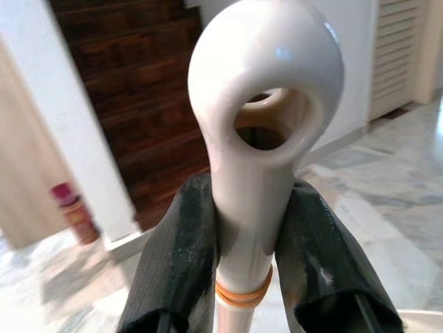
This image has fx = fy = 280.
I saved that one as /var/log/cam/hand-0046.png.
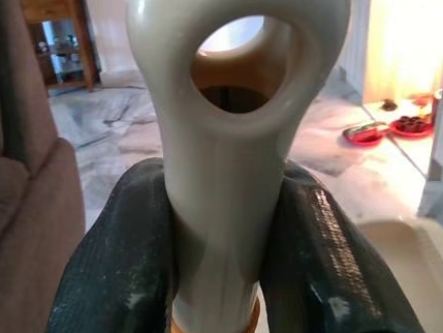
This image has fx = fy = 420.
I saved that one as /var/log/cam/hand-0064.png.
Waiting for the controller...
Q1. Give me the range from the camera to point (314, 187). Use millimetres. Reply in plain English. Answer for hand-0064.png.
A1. The estimated depth of point (314, 187) from the camera is 79 mm.

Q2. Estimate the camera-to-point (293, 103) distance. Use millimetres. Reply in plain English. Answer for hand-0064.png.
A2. From where the picture was taken, point (293, 103) is about 63 mm away.

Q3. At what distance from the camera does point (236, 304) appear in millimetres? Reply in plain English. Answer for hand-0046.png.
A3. Looking through the camera, point (236, 304) is about 110 mm away.

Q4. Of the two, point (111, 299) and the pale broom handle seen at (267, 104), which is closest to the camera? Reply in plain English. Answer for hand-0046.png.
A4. Comparing point (111, 299) and the pale broom handle seen at (267, 104), the smaller distance from the camera belongs to the pale broom handle seen at (267, 104).

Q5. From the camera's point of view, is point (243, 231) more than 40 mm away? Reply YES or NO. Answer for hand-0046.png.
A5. YES

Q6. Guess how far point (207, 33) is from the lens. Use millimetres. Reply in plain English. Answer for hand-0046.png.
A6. The camera sees point (207, 33) at a depth of 60 mm.

